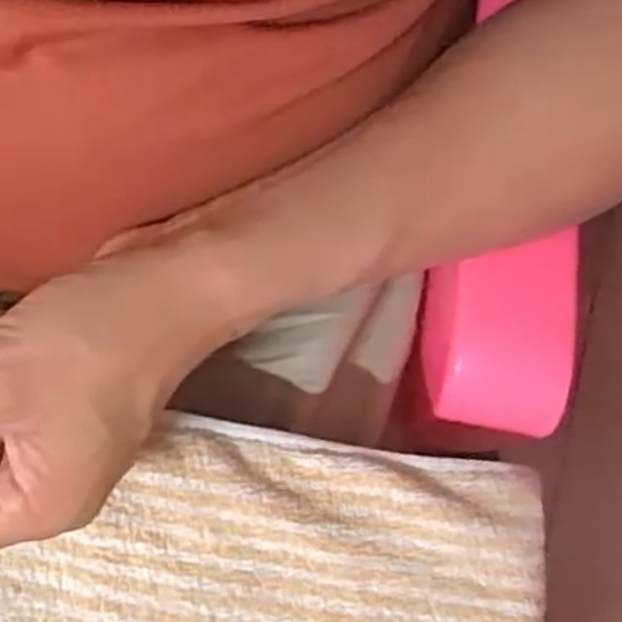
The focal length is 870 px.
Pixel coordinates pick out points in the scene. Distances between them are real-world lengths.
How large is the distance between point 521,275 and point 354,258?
0.093m

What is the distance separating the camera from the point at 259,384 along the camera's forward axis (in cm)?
36.1

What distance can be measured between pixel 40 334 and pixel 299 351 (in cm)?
13.3

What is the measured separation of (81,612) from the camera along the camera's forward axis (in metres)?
0.320

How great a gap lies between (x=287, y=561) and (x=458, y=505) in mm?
66

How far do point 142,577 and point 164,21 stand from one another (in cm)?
19.8

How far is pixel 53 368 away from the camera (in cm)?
25.9

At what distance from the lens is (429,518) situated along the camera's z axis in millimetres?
327

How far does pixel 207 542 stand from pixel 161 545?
0.66 inches

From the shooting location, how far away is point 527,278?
1.142ft

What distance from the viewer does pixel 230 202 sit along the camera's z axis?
29.5cm

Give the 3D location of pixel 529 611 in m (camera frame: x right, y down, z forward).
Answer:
(0.078, 0.107, 0.329)

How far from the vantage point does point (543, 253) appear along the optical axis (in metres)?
0.349

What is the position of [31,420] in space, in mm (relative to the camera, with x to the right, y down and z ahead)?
(-85, 33, 264)

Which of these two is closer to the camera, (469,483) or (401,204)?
(401,204)

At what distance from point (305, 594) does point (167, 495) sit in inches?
2.43

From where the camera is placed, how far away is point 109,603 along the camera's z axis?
1.054ft

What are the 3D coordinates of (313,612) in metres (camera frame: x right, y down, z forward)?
(0.000, 0.108, 0.325)

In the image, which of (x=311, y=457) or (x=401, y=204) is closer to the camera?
(x=401, y=204)

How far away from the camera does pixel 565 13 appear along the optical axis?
0.307m
